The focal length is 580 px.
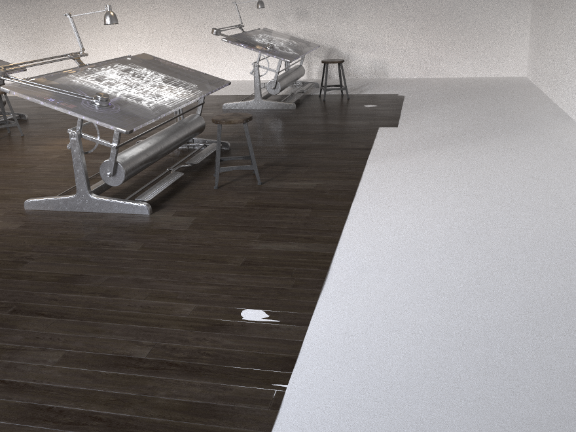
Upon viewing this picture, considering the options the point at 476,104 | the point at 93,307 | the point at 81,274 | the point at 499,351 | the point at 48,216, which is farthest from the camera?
the point at 476,104

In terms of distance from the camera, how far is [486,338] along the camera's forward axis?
2447mm

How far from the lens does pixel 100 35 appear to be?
1034 cm

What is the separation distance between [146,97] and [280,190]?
123cm

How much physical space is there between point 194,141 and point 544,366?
4.09 m

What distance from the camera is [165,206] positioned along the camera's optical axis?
13.6 ft

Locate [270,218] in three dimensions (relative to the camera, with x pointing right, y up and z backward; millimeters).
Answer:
(-118, -18, -3820)

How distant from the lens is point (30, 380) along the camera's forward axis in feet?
7.67

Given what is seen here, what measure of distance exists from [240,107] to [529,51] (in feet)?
15.2

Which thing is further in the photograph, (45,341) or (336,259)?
(336,259)

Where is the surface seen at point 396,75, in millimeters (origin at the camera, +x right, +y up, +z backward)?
(1788, 2316, -9423)

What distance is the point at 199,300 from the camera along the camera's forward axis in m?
2.86

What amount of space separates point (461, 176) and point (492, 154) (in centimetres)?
71

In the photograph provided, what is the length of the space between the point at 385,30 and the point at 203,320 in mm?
7637

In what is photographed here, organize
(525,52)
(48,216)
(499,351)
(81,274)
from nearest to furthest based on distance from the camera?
1. (499,351)
2. (81,274)
3. (48,216)
4. (525,52)

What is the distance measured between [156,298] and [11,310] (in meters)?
0.69

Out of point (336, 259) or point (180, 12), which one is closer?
point (336, 259)

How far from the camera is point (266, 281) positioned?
9.86ft

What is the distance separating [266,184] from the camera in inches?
177

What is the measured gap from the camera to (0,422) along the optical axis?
6.95 ft

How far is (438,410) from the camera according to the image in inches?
81.0

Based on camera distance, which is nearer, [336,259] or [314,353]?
[314,353]

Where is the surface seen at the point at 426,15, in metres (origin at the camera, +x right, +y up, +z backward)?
(2.19, 3.18, -8.98)
